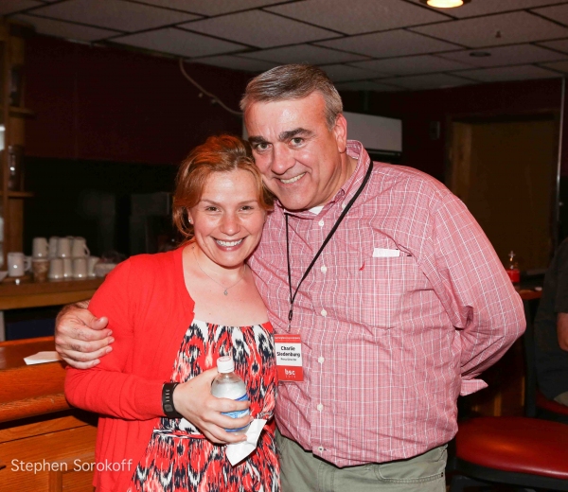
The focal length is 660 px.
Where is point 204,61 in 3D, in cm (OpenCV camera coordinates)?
(-83, -194, 696)

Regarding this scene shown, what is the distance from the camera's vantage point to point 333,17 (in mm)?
4816

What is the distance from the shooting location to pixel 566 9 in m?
4.55

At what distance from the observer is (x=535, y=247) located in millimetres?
8328

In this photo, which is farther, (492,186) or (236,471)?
(492,186)

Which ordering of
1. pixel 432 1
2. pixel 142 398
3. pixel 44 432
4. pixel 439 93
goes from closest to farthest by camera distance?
pixel 142 398 → pixel 44 432 → pixel 432 1 → pixel 439 93

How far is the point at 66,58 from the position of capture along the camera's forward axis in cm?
599

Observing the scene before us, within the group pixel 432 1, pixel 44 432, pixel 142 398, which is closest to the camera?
pixel 142 398

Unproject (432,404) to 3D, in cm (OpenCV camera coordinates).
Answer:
(39, 42, 175)

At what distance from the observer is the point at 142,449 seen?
161 cm

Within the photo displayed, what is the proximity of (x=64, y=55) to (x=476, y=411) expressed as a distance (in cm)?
464

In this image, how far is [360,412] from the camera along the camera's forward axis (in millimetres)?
1704

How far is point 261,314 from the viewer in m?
1.85

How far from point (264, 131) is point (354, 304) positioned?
1.69 feet

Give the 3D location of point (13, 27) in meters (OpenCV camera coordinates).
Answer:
(-2.11, -1.71, 5.16)

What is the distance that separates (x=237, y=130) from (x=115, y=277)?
19.8 ft

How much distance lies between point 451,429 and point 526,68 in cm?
615

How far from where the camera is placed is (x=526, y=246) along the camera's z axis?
27.5 ft

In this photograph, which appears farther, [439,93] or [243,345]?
[439,93]

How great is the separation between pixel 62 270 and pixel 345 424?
4.22 metres

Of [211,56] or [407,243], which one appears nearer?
[407,243]

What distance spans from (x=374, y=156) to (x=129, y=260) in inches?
278

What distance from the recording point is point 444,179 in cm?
875
